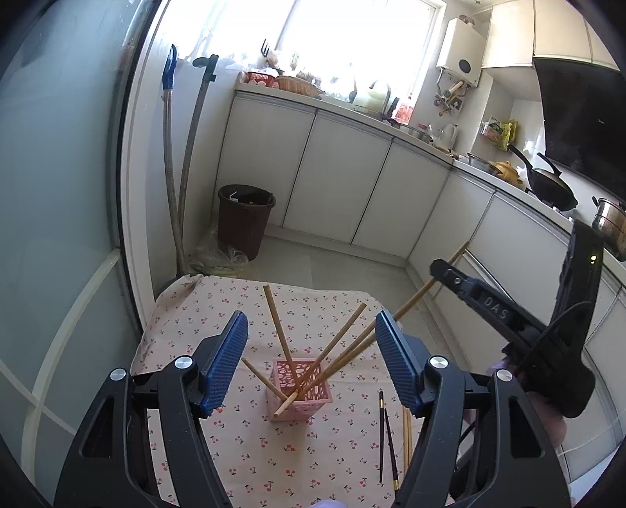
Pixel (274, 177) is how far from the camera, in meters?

1.149 meters.

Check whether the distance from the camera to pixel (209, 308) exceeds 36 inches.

No.

